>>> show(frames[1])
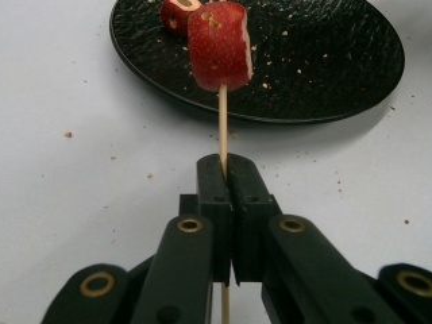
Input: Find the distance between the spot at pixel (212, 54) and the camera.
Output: 96 millimeters
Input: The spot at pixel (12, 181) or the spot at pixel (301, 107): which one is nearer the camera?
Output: The spot at pixel (12, 181)
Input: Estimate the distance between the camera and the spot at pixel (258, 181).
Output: 88 millimeters
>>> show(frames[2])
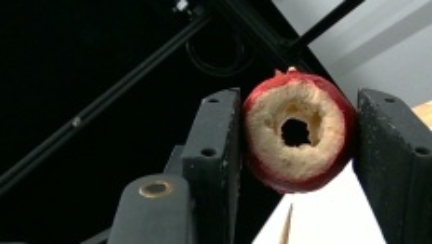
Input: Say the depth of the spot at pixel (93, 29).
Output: 1454 millimeters
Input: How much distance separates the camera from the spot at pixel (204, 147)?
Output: 75 millimeters
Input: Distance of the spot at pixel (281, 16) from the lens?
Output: 1613 millimeters
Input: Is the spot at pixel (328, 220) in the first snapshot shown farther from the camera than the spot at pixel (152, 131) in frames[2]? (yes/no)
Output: No
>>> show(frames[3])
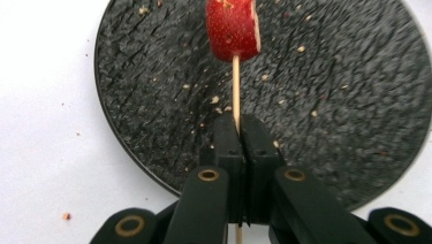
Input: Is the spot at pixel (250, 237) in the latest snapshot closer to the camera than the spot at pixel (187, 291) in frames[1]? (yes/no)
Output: No
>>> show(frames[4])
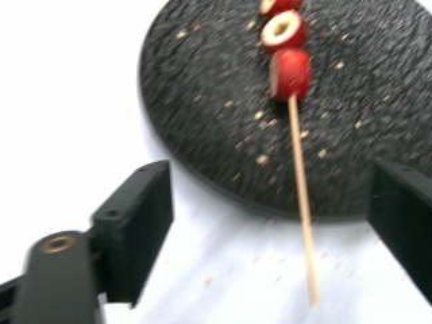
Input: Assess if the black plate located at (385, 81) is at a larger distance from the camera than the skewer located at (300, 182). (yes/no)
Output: Yes
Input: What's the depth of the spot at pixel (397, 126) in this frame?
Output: 170 millimeters
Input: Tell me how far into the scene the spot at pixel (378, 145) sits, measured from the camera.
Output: 165 millimeters
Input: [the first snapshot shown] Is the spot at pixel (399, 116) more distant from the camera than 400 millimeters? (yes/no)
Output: No
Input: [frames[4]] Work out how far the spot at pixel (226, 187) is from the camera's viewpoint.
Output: 148 millimeters
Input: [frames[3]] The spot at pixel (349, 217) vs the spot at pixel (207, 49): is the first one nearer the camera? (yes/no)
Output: Yes
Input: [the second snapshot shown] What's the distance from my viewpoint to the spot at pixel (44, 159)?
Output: 1276 millimeters
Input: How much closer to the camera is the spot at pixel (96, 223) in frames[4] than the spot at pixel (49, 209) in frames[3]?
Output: 68 millimeters
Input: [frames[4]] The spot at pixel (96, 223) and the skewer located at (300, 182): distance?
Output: 108 millimeters
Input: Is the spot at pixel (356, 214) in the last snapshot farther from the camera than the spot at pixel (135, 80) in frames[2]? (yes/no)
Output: No
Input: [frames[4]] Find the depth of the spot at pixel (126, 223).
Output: 69 millimeters
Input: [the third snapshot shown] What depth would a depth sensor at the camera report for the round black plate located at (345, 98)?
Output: 159 millimeters
